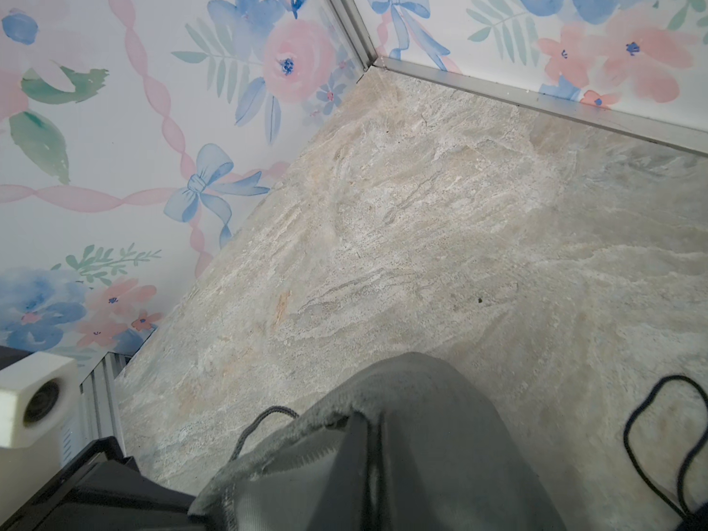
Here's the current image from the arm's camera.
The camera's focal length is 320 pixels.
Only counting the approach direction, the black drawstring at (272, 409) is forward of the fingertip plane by 18.9 cm.
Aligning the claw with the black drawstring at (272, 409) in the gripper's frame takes 12.3 cm left and 23.4 cm down.
